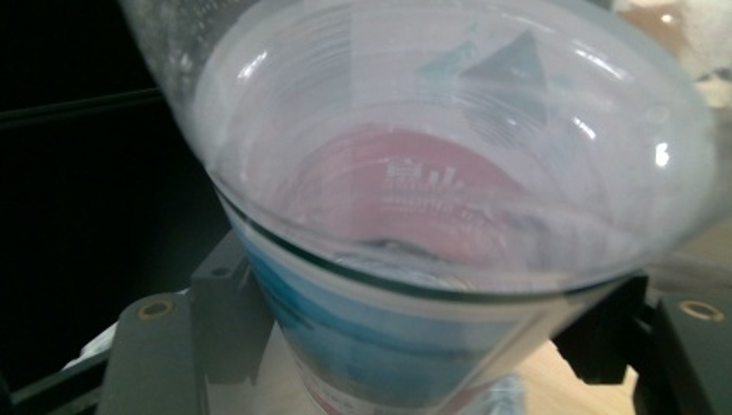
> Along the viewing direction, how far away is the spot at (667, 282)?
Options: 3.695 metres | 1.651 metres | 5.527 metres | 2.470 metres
1.651 metres
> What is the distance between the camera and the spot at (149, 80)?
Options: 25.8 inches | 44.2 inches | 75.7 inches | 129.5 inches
44.2 inches
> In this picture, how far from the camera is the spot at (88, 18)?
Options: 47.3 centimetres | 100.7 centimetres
100.7 centimetres
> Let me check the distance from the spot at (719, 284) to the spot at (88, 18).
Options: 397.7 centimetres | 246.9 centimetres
246.9 centimetres
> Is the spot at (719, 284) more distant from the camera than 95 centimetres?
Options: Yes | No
Yes
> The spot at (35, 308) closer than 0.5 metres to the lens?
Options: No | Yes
No
